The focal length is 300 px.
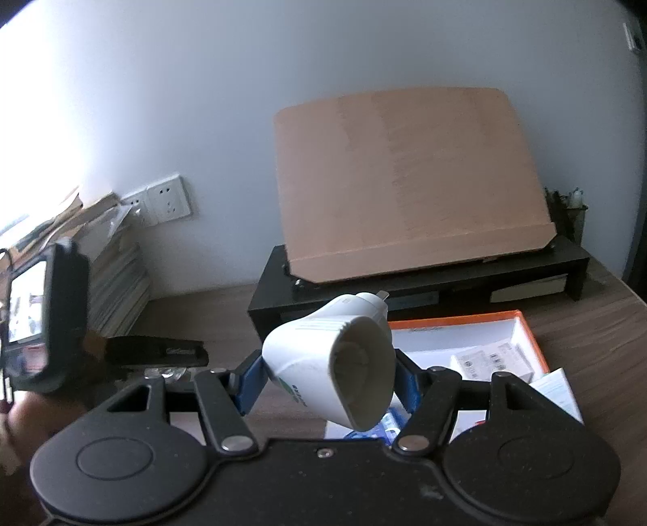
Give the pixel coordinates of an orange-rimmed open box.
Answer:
(523, 326)

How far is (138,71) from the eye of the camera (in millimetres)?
401

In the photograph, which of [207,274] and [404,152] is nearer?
[404,152]

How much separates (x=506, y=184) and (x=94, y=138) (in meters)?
0.809

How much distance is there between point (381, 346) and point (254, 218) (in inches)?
19.12

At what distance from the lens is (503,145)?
1.210ft

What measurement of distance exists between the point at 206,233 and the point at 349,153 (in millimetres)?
337

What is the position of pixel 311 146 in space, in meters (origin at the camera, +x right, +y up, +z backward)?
(-0.022, 0.201, -0.411)

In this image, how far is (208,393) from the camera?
0.260 ft

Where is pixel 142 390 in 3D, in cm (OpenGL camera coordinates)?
(-5.6, -3.3, -7.6)

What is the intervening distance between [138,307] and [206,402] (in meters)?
0.644

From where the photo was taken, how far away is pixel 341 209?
1.315 ft

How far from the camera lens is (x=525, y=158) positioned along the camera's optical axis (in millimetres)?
363

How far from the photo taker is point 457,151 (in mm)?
380

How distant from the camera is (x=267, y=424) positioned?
31.4 cm

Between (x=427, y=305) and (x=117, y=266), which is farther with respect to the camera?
(x=117, y=266)

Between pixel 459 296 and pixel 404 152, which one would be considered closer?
pixel 404 152

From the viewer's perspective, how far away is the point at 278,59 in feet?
1.334

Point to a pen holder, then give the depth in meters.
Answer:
(570, 219), 0.426 meters
